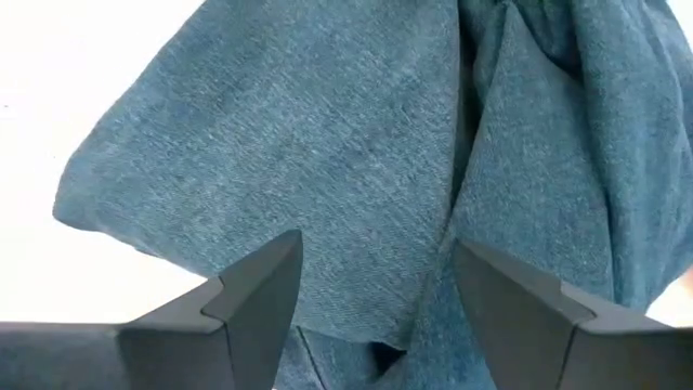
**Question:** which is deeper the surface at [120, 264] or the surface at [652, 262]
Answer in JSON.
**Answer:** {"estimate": "surface at [120, 264]"}

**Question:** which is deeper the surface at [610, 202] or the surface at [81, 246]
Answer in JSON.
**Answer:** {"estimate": "surface at [81, 246]"}

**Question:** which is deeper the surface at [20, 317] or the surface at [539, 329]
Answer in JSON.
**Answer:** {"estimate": "surface at [20, 317]"}

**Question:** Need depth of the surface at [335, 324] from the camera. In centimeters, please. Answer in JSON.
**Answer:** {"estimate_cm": 12.4}

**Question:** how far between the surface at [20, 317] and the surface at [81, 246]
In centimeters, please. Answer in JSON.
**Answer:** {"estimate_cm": 4.5}

